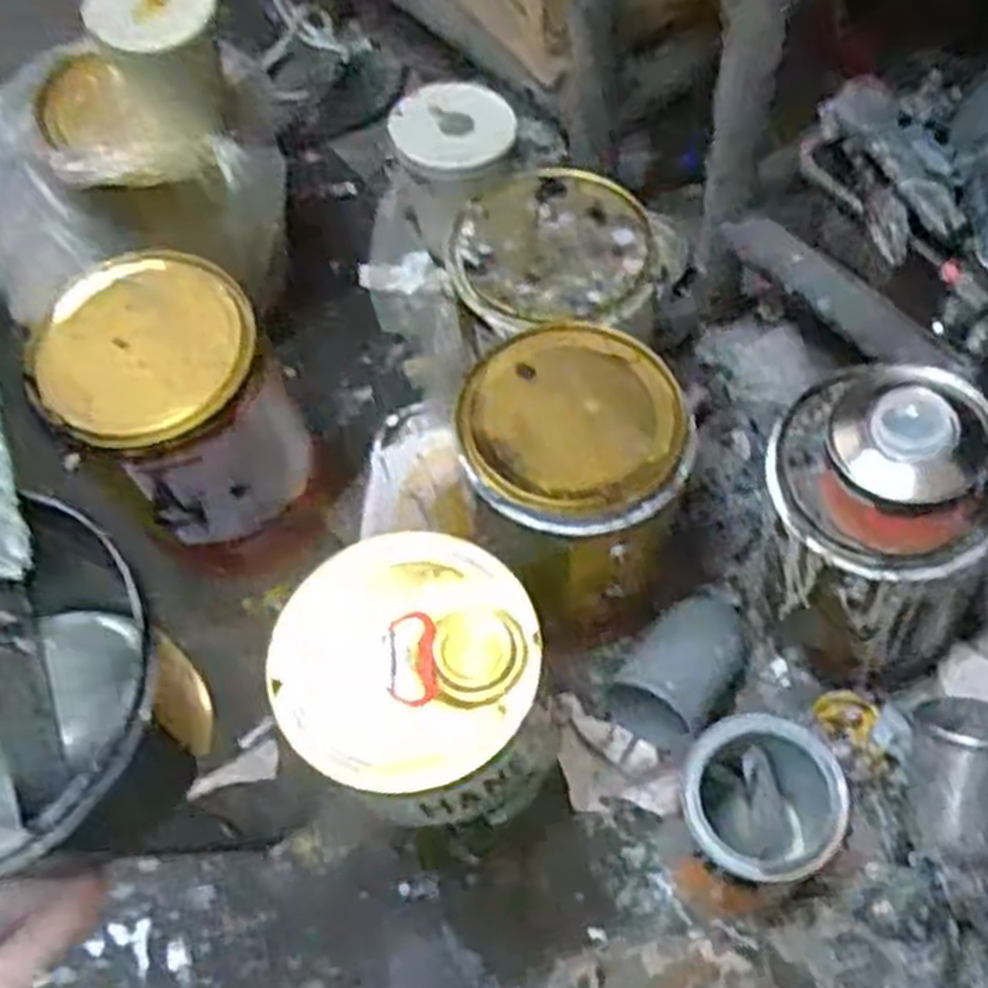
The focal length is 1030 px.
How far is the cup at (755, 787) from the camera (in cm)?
72.6
